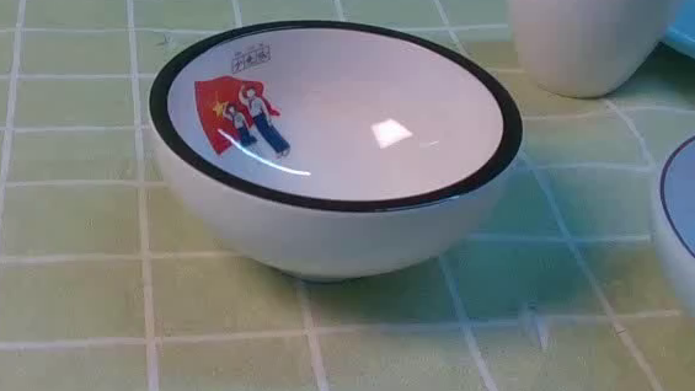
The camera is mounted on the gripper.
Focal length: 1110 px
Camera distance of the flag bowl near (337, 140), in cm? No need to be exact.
38 centimetres

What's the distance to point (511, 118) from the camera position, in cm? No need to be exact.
34 centimetres

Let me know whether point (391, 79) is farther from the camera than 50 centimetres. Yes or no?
No

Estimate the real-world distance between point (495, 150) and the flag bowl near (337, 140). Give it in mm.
75 millimetres

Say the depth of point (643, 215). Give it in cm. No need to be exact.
39 centimetres

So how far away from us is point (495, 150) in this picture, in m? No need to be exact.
0.32 metres

